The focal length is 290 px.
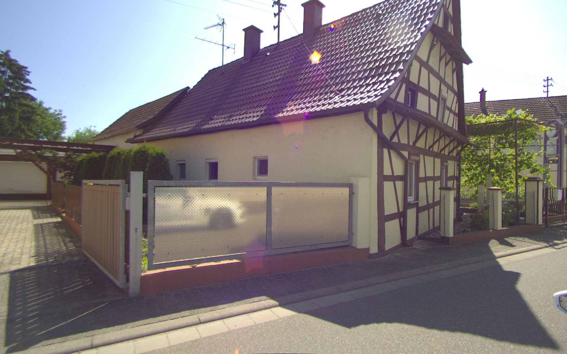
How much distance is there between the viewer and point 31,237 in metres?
7.00

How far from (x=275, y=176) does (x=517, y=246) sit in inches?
248

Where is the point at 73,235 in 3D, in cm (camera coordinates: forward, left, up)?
(728, 532, -137)

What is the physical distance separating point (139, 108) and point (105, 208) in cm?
1486

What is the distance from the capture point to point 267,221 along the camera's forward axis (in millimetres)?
4775

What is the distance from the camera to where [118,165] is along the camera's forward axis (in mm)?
8642

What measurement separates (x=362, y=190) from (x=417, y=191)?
290 cm

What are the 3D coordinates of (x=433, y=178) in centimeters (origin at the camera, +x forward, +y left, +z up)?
(895, -455, 4)

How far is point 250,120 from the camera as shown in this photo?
7428 millimetres

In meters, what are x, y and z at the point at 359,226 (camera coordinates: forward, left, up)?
(5.67, -1.44, -0.88)

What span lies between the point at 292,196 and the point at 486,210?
22.5ft

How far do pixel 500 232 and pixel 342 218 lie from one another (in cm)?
588

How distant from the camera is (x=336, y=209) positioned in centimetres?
568

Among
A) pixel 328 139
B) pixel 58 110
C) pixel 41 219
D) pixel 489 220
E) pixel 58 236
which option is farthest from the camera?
pixel 58 110

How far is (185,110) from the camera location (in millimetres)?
12164

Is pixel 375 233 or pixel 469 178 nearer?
pixel 375 233

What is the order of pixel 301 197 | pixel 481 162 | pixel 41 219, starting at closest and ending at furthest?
pixel 301 197
pixel 41 219
pixel 481 162

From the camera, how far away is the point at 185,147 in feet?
33.3

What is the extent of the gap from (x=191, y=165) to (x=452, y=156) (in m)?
9.46

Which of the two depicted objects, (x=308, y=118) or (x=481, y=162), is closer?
(x=308, y=118)

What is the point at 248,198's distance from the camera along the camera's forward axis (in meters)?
4.65

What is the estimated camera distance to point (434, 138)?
858cm

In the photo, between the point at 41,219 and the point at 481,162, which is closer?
the point at 41,219
